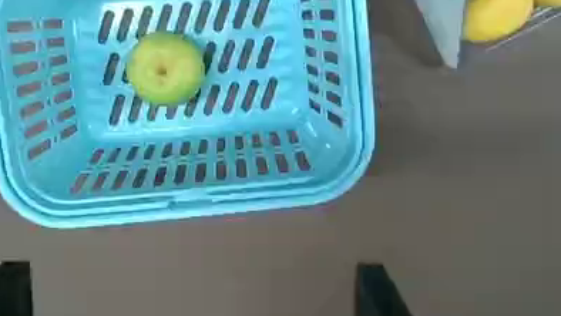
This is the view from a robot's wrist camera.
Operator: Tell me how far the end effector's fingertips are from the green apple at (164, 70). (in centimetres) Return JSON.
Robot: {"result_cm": 41.5}
